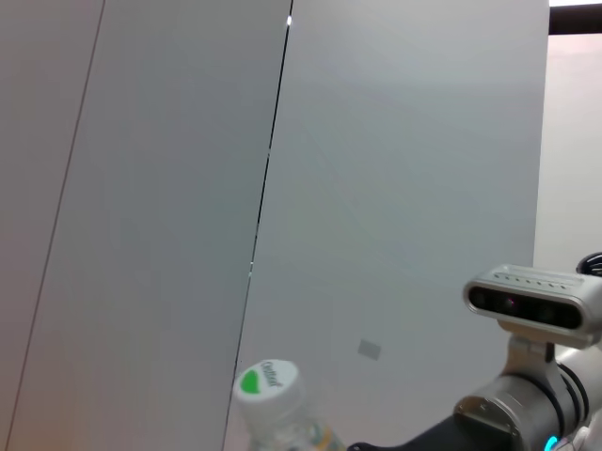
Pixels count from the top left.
(1) Is it the spot at column 157, row 160 or the spot at column 248, row 96 that's farther from the camera?
Solution: The spot at column 248, row 96
(2) Is it the spot at column 17, row 323 or the spot at column 336, row 368 that's farther from the camera?
Solution: The spot at column 336, row 368
(3) How far is the spot at column 473, row 250 from me, looking through this camera?
Solution: About 796 mm
(4) Please report the distance between the lens and the spot at column 346, row 145.
Solution: About 887 mm
